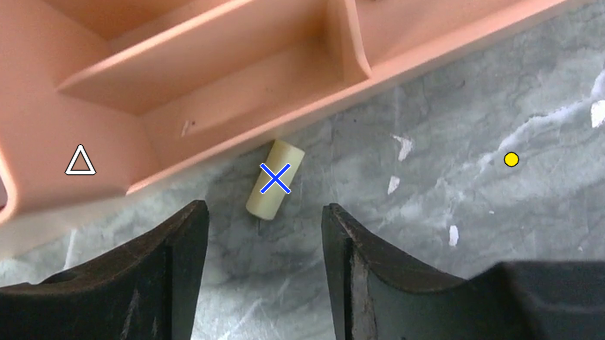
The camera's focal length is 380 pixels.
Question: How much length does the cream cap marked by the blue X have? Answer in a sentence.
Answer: That's around 3.2 cm.

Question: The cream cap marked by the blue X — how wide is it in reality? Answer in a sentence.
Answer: I'd estimate 1.2 cm.

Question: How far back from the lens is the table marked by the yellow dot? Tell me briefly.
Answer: About 15.0 cm from the camera.

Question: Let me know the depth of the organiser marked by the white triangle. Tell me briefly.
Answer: Depth: 9.2 cm.

